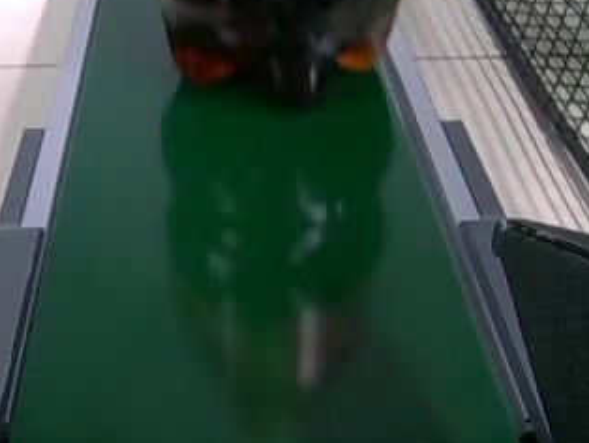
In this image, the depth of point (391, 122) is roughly 17.8 centimetres.
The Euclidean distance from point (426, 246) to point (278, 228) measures 2.8 centimetres.
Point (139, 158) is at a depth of 16.2 centimetres.
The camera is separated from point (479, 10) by 37.7 centimetres.
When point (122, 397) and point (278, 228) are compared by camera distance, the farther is point (278, 228).
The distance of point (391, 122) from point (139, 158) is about 5.9 centimetres.
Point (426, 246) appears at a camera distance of 14.7 centimetres.
